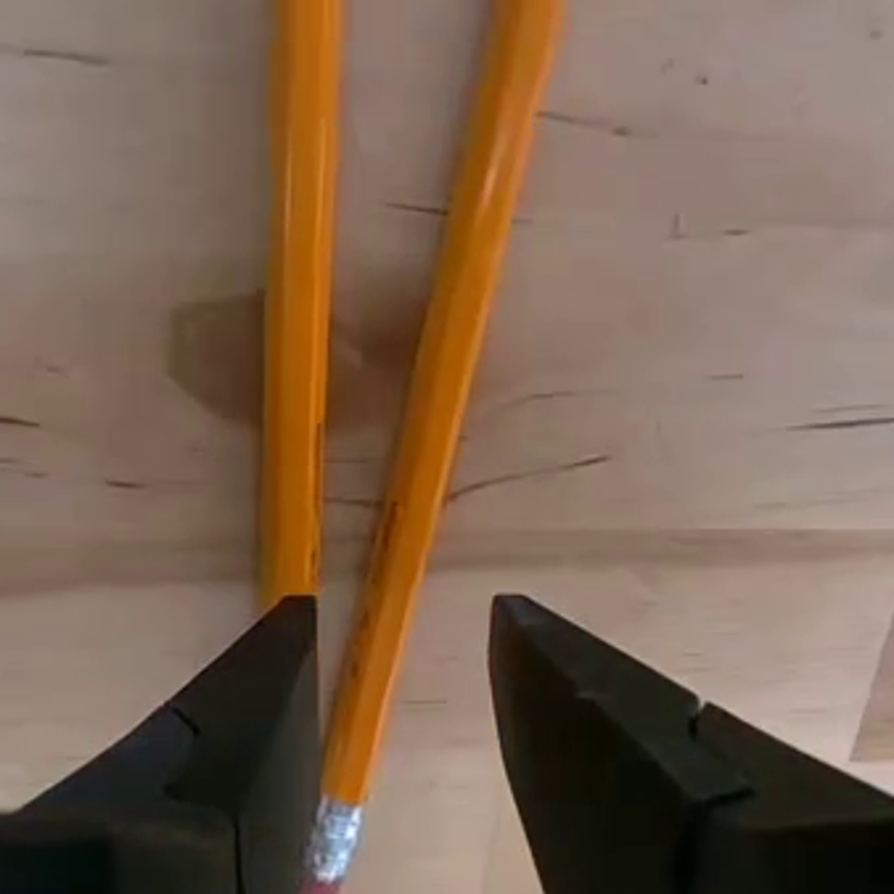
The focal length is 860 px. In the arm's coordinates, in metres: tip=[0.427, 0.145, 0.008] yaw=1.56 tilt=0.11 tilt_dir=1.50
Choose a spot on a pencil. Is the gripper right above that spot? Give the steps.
Pencil: pixel (300, 189)
Where the gripper would land: (407, 591)
Error right in the image ≈ -0.015 m
Error up in the image ≈ 0.052 m
Image right, in the arm's axes = (cos(yaw), sin(yaw)) = (cos(1.56), sin(1.56)) = (0.011, 1.000)
Image up, in the arm's axes = (-sin(yaw), cos(yaw)) = (-1.000, 0.011)
Move = error right × image right + error up × image up = -0.015 × (0.011, 1.000) + 0.052 × (-1.000, 0.011) = (-0.052, -0.014) m
Target = tip + move = (0.427, 0.145) + (-0.052, -0.014) = (0.375, 0.131) m
Length of the move = √((-0.052)² + (-0.014)²) = 0.054 m
Lined up (within 0.02 m)? 0.054 ≥ 0.02, so no
